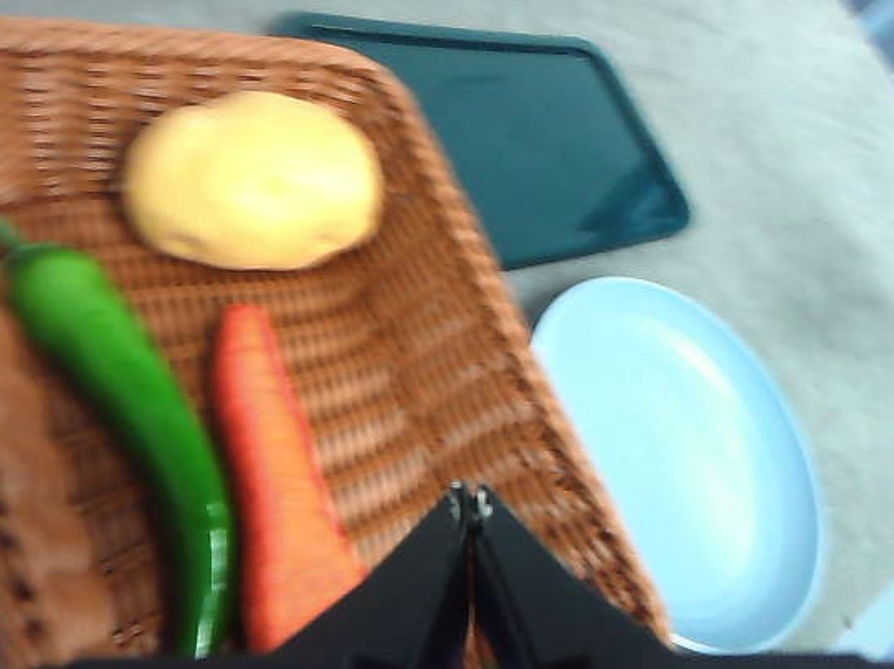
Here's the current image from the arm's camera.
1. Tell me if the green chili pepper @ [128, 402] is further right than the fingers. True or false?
False
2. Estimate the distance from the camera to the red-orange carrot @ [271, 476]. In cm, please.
24.8
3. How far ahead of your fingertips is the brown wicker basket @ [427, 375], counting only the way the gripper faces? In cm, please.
19.2
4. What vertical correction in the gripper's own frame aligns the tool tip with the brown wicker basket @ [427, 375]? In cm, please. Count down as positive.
4.7
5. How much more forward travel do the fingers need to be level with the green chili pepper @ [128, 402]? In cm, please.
11.0
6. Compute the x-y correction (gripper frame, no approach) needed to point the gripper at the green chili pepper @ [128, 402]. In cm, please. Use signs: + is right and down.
(-10.8, 2.4)
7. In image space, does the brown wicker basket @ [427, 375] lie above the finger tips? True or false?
True
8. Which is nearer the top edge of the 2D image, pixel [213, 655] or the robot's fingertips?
The robot's fingertips
